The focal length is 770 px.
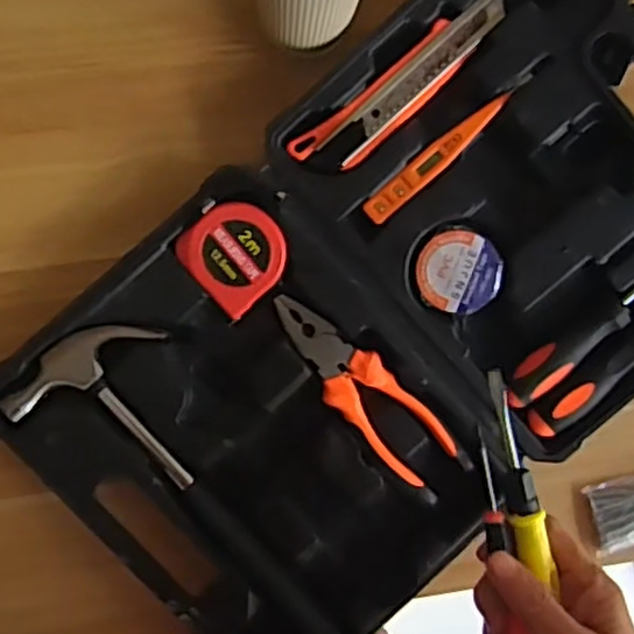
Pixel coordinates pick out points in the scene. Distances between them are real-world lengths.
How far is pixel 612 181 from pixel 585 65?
70 millimetres

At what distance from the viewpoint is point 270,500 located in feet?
1.579

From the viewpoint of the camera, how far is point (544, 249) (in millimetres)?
463

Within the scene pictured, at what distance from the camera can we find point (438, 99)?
1.499ft

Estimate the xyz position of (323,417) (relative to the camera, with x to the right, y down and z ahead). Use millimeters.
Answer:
(5, 62, 481)

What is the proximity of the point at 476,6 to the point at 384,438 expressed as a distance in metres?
0.269

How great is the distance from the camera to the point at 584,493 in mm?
515

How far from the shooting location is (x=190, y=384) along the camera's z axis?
47.5 cm

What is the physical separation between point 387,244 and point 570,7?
0.564 ft

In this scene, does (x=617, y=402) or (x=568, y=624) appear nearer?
(x=568, y=624)

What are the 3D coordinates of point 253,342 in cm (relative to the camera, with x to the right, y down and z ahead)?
(-3.8, 1.5, 47.4)

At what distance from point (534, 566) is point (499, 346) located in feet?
0.452

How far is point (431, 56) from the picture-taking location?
45.0 centimetres

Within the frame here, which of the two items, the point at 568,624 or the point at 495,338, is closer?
the point at 568,624

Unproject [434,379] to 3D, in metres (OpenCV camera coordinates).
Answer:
(0.073, 0.038, 0.472)

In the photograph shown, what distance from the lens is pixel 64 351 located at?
1.518 ft

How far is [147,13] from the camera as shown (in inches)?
18.62

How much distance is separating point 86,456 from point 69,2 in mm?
275

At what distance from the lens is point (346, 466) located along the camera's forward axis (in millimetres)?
483

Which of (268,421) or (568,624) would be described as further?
(268,421)

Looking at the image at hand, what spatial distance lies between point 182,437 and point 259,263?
0.116 meters
